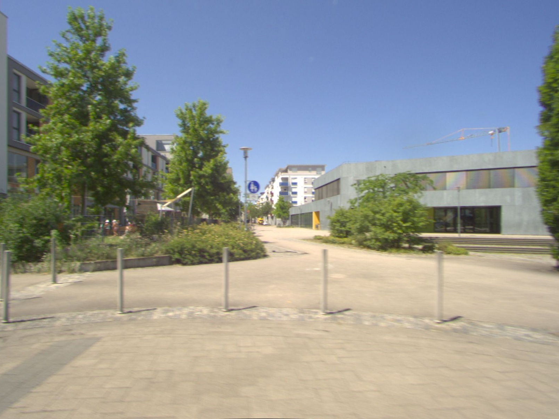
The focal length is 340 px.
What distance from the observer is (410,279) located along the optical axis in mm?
8137

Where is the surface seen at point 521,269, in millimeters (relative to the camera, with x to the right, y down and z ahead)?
(6933, 1667, 10194)

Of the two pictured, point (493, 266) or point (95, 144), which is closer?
point (493, 266)

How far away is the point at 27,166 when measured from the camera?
29475 mm

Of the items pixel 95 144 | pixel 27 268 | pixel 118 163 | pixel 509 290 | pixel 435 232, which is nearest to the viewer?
pixel 509 290

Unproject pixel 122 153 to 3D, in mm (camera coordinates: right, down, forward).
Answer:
(-5344, -1819, 11443)

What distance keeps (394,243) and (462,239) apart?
1989 cm

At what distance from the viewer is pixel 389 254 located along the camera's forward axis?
49.0 feet

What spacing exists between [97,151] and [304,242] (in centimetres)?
1446

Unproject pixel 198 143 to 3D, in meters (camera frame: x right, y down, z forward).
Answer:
(-5.20, -4.06, 21.70)

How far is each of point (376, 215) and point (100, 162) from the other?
13099 mm

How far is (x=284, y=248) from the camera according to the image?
712 inches

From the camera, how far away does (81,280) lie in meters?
7.26

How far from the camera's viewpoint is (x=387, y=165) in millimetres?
41381

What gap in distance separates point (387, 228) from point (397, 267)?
24.3 feet

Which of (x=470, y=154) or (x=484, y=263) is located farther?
(x=470, y=154)

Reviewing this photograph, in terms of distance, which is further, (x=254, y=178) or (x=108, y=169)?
(x=254, y=178)

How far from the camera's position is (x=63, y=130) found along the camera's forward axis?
36.7ft

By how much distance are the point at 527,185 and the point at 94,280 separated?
40861mm

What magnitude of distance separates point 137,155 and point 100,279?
19.8 feet

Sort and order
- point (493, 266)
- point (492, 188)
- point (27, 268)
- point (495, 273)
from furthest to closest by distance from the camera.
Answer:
point (492, 188) > point (493, 266) > point (495, 273) > point (27, 268)

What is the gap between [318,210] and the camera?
59.7m

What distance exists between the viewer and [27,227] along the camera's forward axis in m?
8.86
